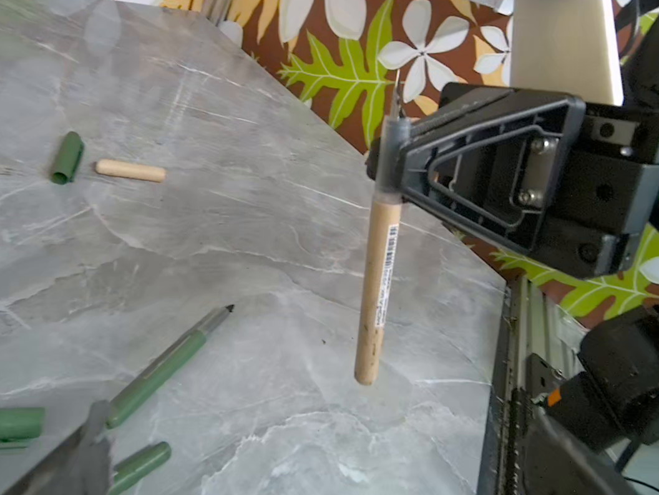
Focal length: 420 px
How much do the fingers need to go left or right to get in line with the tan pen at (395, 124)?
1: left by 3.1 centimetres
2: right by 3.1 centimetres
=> 2
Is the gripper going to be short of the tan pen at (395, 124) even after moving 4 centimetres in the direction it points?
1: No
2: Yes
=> 2
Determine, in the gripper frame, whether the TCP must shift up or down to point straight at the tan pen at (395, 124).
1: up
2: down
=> 1
